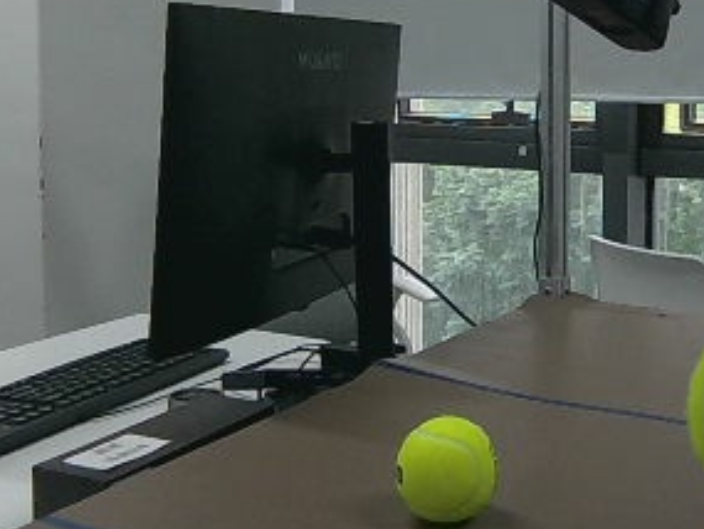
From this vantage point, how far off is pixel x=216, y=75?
Roughly 104.2 cm.
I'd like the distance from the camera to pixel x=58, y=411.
Roughly 128.0 cm.
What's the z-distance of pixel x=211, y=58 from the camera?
Roughly 103.1 cm.
